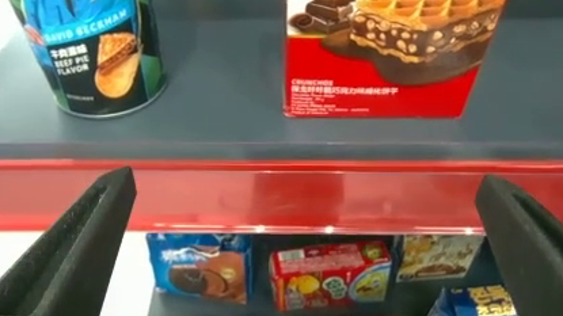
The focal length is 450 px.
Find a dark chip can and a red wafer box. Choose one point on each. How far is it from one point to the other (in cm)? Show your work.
Dark chip can: at (94, 30), depth ~ 21.8 cm
Red wafer box: at (392, 37), depth ~ 20.7 cm
Difference across the image ~ 14.4 cm
Depth difference = 21.8 - 20.7 = 1.1 cm
Distance = sqrt(difference across the image**2 + depth difference**2) = sqrt(14.4**2 + 1.1**2) = 14.4 cm
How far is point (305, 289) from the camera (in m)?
0.574
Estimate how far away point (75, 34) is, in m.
0.218
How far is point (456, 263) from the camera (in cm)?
60.2
